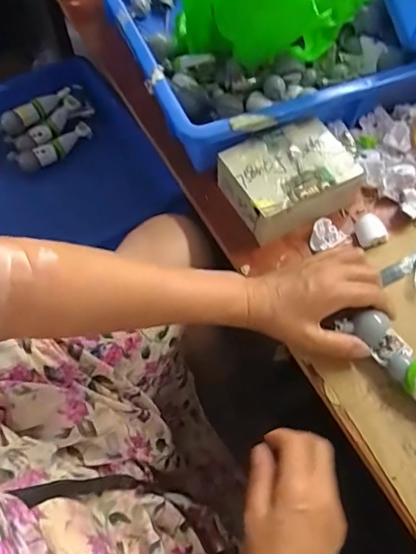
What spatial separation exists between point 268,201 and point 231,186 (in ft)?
0.160

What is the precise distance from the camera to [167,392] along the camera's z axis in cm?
59.6

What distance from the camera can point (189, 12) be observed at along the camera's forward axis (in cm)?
56.8

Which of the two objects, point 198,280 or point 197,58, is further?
point 197,58

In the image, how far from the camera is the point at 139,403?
20.62 inches

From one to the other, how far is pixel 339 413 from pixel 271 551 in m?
0.131

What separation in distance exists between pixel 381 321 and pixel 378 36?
362mm

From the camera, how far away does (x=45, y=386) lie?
1.477ft

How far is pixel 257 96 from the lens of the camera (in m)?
0.565

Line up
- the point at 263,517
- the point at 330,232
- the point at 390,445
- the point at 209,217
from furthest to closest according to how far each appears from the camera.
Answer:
the point at 209,217
the point at 330,232
the point at 390,445
the point at 263,517

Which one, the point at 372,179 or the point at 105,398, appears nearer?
the point at 105,398

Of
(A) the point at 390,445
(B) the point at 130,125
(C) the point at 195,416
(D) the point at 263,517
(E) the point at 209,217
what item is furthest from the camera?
(B) the point at 130,125

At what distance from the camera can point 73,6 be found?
2.379 feet

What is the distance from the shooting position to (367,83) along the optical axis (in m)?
0.508

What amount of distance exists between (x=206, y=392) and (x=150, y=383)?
0.409 m

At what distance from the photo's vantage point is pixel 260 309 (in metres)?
0.414

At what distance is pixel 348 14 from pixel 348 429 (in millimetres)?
384

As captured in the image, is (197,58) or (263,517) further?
(197,58)

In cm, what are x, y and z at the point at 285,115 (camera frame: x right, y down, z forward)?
(8.0, -16.6, 49.6)

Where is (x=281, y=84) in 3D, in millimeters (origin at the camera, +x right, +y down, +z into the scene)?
(84, -217, 548)

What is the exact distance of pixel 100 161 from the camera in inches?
33.53

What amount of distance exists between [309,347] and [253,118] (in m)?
0.234

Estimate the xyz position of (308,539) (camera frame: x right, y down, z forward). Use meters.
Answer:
(0.072, 0.187, 0.332)
